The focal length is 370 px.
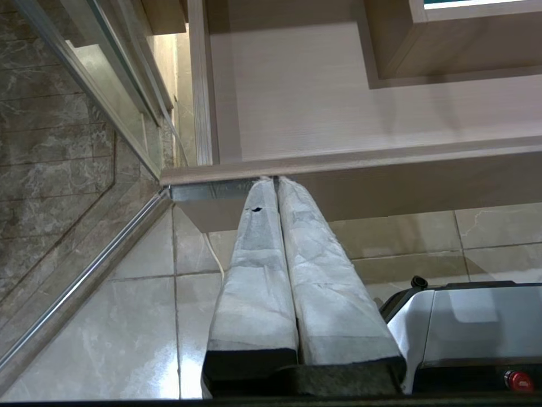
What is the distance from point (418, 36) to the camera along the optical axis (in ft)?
1.526

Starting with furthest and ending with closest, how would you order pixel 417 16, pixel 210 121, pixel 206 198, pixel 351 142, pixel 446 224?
pixel 446 224, pixel 351 142, pixel 417 16, pixel 210 121, pixel 206 198

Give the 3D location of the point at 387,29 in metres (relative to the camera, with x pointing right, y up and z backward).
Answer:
(0.154, 0.235, -0.512)

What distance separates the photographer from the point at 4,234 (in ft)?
2.229

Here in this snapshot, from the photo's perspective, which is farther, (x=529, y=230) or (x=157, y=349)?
(x=529, y=230)

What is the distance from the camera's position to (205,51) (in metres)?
0.423

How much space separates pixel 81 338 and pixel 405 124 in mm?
673

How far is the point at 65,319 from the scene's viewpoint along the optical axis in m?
0.656

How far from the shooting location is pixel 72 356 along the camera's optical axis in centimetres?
64.8

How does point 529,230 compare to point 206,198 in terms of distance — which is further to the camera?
point 529,230

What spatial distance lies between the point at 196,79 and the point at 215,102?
0.440 feet

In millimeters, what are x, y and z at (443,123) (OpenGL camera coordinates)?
(246, 115, -549)

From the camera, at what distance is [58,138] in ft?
2.468

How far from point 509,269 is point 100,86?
80.4 cm

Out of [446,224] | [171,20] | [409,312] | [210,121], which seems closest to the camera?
[210,121]

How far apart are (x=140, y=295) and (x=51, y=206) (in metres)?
0.260

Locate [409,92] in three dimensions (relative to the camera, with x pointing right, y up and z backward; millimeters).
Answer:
(201, 163, -557)

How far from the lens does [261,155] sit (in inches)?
20.44

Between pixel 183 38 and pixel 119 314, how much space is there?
2.026 ft

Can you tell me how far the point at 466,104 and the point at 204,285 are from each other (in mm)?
540

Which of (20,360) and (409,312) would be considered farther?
(20,360)

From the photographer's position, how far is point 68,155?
743 mm

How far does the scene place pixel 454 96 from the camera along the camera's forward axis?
22.03 inches
